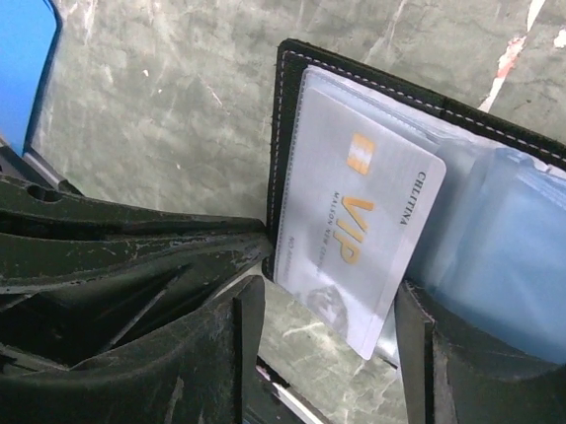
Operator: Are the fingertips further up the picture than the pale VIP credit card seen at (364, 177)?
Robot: no
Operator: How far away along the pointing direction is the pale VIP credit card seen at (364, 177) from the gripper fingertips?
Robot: 0.6 in
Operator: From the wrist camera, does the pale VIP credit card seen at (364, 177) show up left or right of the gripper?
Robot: right
